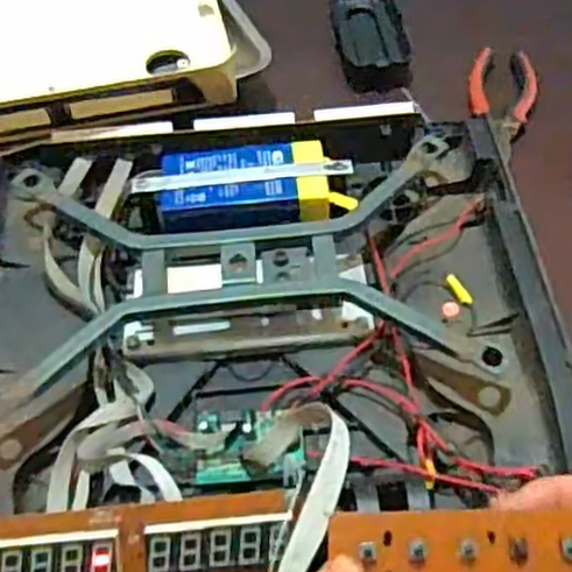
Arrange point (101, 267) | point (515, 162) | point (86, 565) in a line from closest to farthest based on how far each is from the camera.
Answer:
point (86, 565) → point (101, 267) → point (515, 162)

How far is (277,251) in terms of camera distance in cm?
47.0

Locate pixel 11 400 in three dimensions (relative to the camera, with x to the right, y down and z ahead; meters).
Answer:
(-0.132, 0.053, 0.412)

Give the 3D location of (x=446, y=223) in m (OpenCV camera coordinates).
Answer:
(0.097, -0.039, 0.505)

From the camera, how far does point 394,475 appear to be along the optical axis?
409mm

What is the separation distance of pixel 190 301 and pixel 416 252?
13.7 cm

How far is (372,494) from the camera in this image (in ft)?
1.305

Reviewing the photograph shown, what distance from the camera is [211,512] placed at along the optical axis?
382 mm

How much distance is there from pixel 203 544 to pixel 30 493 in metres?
0.108

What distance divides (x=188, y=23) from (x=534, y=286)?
13.03 inches

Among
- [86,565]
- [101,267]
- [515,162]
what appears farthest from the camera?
[515,162]

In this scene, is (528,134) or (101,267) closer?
(101,267)

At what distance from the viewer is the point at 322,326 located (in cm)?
47.7

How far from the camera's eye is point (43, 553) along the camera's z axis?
0.372m

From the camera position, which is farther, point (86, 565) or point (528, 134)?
point (528, 134)

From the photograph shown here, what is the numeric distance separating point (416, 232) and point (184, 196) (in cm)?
14.1

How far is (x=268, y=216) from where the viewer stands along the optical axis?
1.629 feet

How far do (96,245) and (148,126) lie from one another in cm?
9.9

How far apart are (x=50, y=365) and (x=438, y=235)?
0.230 m

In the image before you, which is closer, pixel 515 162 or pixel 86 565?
pixel 86 565

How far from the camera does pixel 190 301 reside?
17.94 inches

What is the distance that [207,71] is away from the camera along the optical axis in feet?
1.764

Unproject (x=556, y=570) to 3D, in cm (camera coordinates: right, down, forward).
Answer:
(9.4, 9.8, 30.6)
